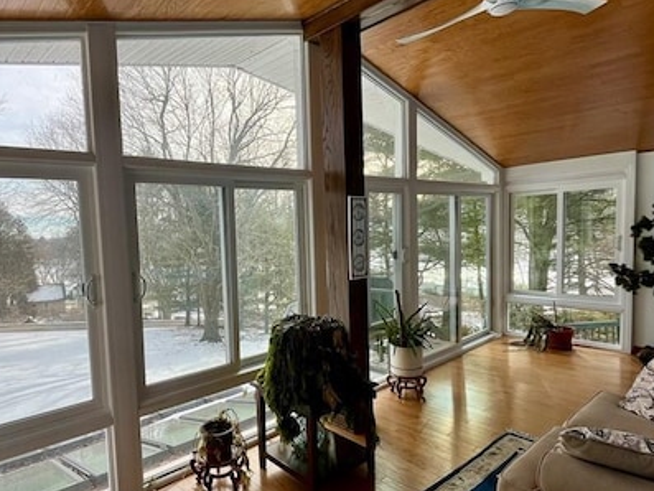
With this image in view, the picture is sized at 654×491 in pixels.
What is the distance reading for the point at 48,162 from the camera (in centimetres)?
199

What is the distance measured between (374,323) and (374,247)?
2.39 ft

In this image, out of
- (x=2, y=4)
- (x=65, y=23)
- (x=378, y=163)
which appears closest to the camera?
(x=2, y=4)

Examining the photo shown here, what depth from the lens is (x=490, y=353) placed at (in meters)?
5.23

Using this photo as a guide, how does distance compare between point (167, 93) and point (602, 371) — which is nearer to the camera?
point (167, 93)

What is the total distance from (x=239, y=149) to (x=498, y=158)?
3963mm

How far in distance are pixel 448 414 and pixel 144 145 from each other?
305 centimetres

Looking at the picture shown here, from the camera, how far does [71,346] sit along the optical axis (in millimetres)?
2118

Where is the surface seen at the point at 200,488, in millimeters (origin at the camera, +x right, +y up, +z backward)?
(-771, -1461, -2391)

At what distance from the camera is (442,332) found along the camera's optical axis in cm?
499

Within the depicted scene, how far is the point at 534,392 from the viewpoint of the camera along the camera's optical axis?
4.04 meters

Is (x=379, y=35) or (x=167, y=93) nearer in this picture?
(x=167, y=93)

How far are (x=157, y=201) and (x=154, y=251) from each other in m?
0.31

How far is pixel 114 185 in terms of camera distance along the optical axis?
7.18 ft

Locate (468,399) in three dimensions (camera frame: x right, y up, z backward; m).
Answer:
(1.18, -1.35, -3.85)

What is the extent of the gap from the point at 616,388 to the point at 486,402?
1.30 m

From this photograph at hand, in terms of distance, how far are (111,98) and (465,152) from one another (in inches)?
166

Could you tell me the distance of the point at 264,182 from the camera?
3019 millimetres

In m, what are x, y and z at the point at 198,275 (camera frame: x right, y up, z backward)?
(-0.87, -0.21, -2.69)

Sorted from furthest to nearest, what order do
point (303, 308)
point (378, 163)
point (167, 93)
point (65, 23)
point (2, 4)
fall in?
point (378, 163)
point (303, 308)
point (167, 93)
point (65, 23)
point (2, 4)

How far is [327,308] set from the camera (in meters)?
3.37

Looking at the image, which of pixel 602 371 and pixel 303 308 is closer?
pixel 303 308

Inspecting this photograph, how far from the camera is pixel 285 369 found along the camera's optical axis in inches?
90.7
